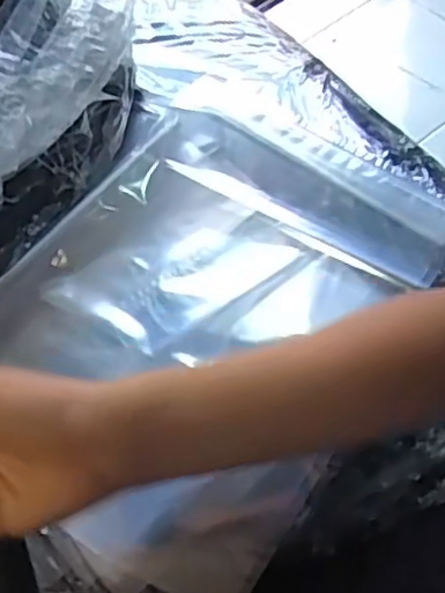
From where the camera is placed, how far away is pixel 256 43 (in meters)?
0.791

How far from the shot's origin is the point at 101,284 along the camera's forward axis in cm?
64.0

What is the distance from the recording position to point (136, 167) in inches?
26.69

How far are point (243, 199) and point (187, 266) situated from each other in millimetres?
79

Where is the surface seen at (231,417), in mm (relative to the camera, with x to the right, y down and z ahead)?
(5, 60, 367)

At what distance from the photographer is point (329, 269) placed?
0.593 meters

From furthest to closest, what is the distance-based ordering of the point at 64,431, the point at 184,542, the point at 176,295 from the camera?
1. the point at 176,295
2. the point at 184,542
3. the point at 64,431

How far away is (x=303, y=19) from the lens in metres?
1.606

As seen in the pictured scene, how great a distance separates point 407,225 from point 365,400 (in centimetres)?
27.1

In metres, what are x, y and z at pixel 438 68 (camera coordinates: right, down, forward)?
(0.469, -0.495, 1.480)

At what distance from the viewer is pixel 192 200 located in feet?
2.202

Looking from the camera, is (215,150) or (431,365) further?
(215,150)

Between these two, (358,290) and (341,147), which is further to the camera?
(341,147)

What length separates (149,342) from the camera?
602mm

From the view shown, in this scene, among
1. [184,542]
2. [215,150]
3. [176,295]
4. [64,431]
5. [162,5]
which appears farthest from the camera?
[162,5]

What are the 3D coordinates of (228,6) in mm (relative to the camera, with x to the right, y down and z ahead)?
(6, -354, 848)

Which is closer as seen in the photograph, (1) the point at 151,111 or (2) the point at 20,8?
(2) the point at 20,8

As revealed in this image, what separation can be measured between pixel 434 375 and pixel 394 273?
0.214 metres

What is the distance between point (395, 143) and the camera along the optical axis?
0.686 meters

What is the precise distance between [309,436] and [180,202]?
34.1 cm

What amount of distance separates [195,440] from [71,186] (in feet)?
1.268

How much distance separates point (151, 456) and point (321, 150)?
1.301ft

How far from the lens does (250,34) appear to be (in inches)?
31.48
